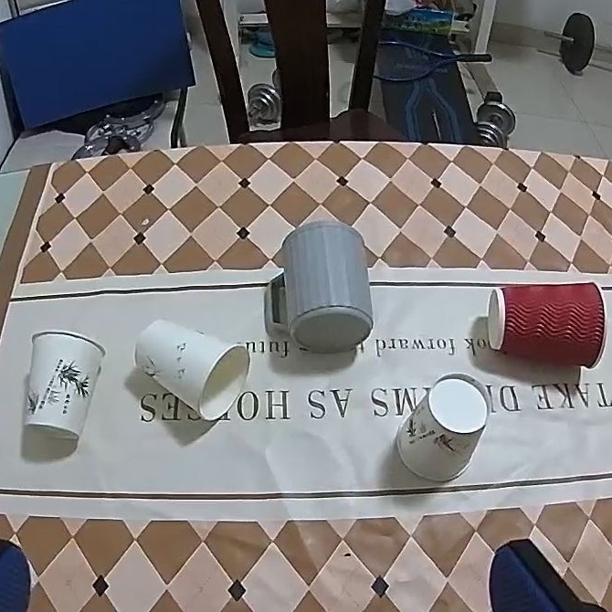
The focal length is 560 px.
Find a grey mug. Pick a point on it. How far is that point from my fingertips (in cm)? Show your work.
Where the fingertips would meet: at (256, 524), depth ≈ 13.1 cm
Grey mug: at (321, 301), depth ≈ 48.6 cm
Forward = object depth - fingertip depth = 48.6 - 13.1 = 35.5 cm
Right of the fingertips ≈ 5.6 cm
Down from the fingertips ≈ -10.2 cm
Straight-line distance = √(forward² + right² + down²) = √(35.5² + 5.6² + (-10.2)²) = 37.4 cm
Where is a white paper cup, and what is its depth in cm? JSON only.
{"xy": [198, 367], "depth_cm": 47.2}
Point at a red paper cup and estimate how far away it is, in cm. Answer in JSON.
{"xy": [543, 322], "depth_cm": 47.9}
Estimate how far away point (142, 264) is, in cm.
61.3
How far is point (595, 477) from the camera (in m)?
0.469
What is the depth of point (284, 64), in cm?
104.8
